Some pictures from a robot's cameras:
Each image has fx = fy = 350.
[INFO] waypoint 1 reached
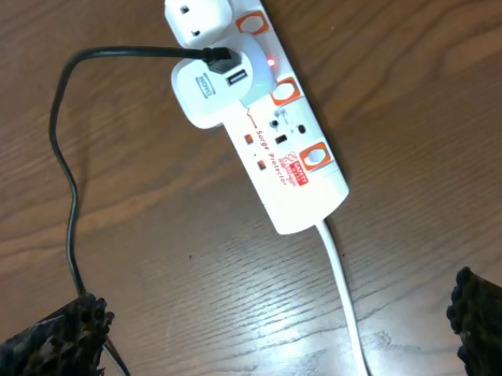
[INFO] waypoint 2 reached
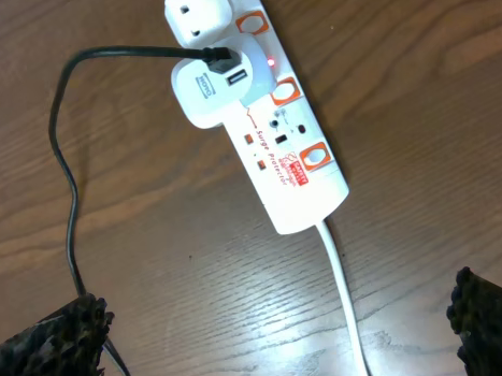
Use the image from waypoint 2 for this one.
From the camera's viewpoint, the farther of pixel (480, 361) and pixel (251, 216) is pixel (251, 216).
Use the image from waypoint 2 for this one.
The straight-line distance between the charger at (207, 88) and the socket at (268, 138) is 61 mm.
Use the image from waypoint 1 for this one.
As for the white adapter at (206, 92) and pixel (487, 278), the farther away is pixel (487, 278).
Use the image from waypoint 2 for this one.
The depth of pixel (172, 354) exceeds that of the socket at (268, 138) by 77 mm.
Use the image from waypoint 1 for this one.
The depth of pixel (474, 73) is 258 mm.
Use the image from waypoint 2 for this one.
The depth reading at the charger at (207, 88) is 235 mm.
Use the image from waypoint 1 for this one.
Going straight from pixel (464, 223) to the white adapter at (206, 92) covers 228 mm.
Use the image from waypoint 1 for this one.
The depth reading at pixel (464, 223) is 276 mm.
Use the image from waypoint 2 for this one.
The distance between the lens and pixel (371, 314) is 302 mm.
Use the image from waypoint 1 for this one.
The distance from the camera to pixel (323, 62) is 275 mm.
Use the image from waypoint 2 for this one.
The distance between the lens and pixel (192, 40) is 260 mm.
